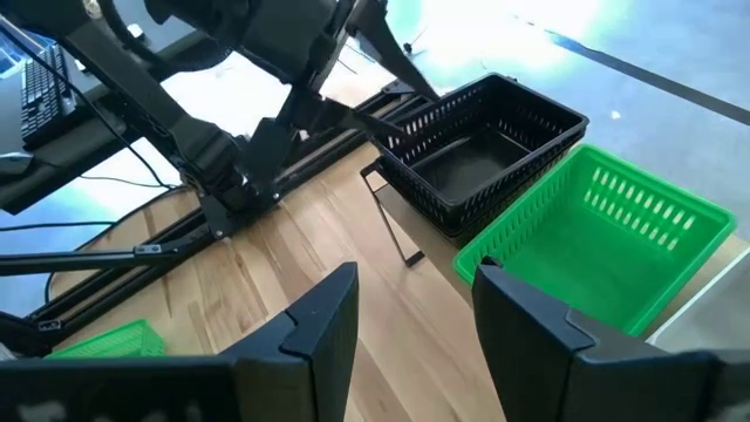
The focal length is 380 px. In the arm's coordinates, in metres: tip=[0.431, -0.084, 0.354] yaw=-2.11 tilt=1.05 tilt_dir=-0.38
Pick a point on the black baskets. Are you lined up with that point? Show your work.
Black baskets: at (481, 148)
Going straight down, the gripper lands: below the image
Offset right in the image ≈ 0.047 m
Offset up in the image ≈ 0.255 m
Image right, in the arm's axes = (cos(yaw), sin(yaw)) = (cos(-2.11), sin(-2.11)) = (-0.513, -0.858)
Image up, in the arm's axes = (-sin(yaw), cos(yaw)) = (0.858, -0.513)
Move = offset right · image right + offset up · image up = 0.047 · (-0.513, -0.858) + 0.255 · (0.858, -0.513) = (0.195, -0.171) m
Goal = tip + move = (0.431, -0.084) + (0.195, -0.171) = (0.626, -0.255) m
Distance to move = √(0.195² + (-0.171)²) = 0.259 m
Lined up (within 0.02 m)? 0.259 ≥ 0.02, so no
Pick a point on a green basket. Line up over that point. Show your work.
Green basket: at (598, 235)
Going straight down, the gripper lands: below the image
Offset right in the image ≈ 0.124 m
Offset up in the image ≈ 0.131 m
Image right, in the arm's axes = (cos(yaw), sin(yaw)) = (cos(-2.11), sin(-2.11)) = (-0.513, -0.858)
Image up, in the arm's axes = (-sin(yaw), cos(yaw)) = (0.858, -0.513)
Move = offset right · image right + offset up · image up = 0.124 · (-0.513, -0.858) + 0.131 · (0.858, -0.513) = (0.049, -0.174) m
Goal = tip + move = (0.431, -0.084) + (0.049, -0.174) = (0.480, -0.258) m
Distance to move = √(0.049² + (-0.174)²) = 0.181 m
Lined up before moving (within 0.02 m)? 0.181 ≥ 0.02, so no
